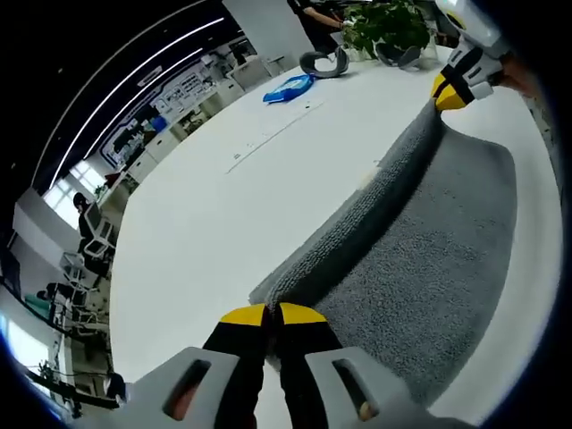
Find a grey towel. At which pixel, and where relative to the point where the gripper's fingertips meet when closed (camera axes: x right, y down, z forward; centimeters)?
(429, 241), offset (12.6, -3.0, -0.4)

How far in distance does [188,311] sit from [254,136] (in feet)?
1.203

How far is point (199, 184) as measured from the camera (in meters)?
0.373

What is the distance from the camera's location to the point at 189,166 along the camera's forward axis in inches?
19.04

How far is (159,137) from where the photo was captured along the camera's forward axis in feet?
6.498

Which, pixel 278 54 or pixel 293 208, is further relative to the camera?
pixel 278 54

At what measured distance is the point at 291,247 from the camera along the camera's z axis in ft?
0.627

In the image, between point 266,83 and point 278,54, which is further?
point 278,54

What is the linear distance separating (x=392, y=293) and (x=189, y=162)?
0.577 metres

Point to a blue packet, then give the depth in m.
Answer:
(288, 88), 0.477 m

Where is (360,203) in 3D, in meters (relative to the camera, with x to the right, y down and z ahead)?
(0.059, -0.010, 0.130)

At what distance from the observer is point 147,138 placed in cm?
247.2

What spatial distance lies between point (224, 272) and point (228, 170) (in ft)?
0.700

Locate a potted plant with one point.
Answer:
(386,27)

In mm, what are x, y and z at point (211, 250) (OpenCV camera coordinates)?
(-92, 45, 239)

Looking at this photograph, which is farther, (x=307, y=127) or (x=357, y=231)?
(x=307, y=127)

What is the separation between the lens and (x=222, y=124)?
592mm

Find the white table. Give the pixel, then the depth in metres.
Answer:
[223,206], 0.286 metres

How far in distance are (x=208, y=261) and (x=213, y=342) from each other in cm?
17.9

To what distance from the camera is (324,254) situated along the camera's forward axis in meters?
0.120

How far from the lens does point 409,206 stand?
0.147 m
